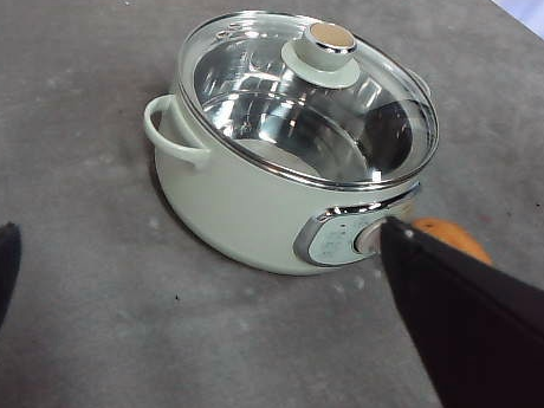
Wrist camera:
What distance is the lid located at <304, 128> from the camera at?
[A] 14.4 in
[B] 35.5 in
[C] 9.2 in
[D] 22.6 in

D

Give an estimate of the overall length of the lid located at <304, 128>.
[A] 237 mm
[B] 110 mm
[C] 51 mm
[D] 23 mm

A

